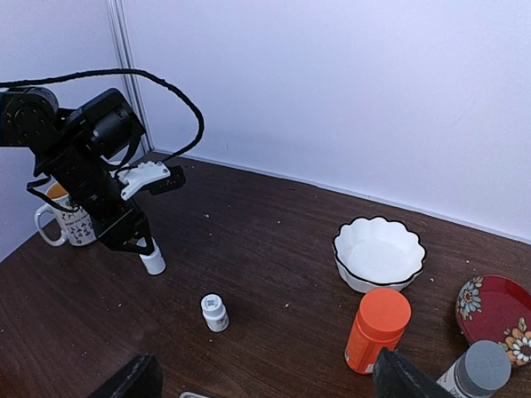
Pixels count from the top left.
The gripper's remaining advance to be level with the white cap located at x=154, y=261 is 0.310m.
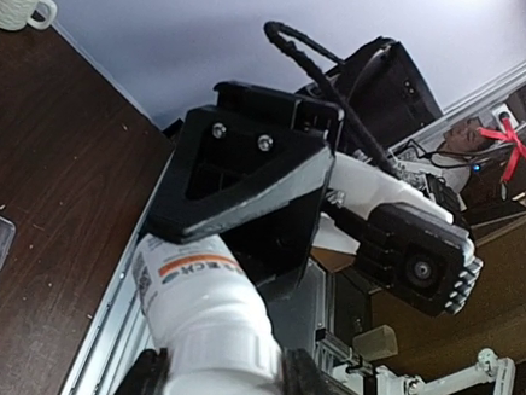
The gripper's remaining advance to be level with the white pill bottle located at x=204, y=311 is 0.007m.
